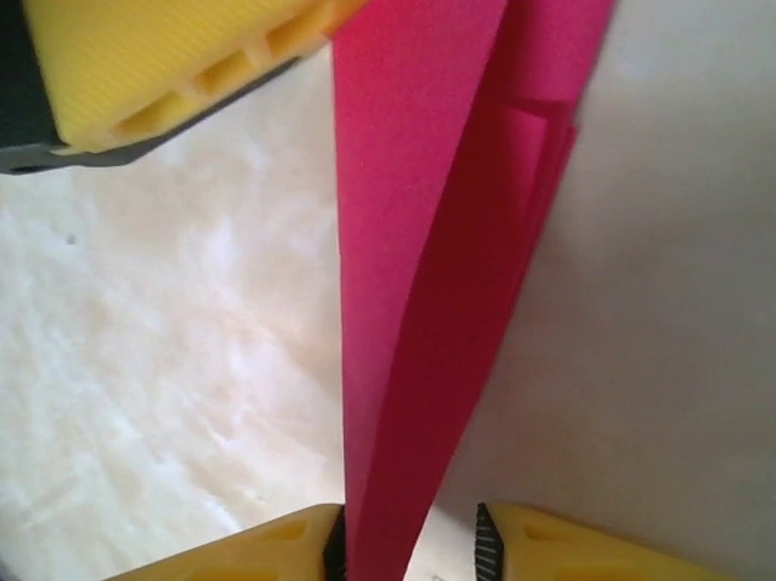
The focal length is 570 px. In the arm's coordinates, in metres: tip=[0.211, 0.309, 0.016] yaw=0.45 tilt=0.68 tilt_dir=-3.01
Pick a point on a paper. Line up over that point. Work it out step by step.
Paper: pixel (461, 69)
Going straight down, the gripper lands at: (416, 530)
Error right in the image ≈ 0.005 m
Error up in the image ≈ 0.071 m
Image right, in the arm's axes = (cos(yaw), sin(yaw)) = (cos(0.45), sin(0.45)) = (0.900, 0.435)
Image up, in the arm's axes = (-sin(yaw), cos(yaw)) = (-0.435, 0.900)
Move = error right · image right + error up · image up = 0.005 · (0.900, 0.435) + 0.071 · (-0.435, 0.900) = (-0.026, 0.066) m
New position = tip + move = (0.211, 0.309) + (-0.026, 0.066) = (0.185, 0.375) m
Distance to move = √((-0.026)² + 0.066²) = 0.071 m
Lined up before moving (within 0.02 m)? 0.071 ≥ 0.02, so no
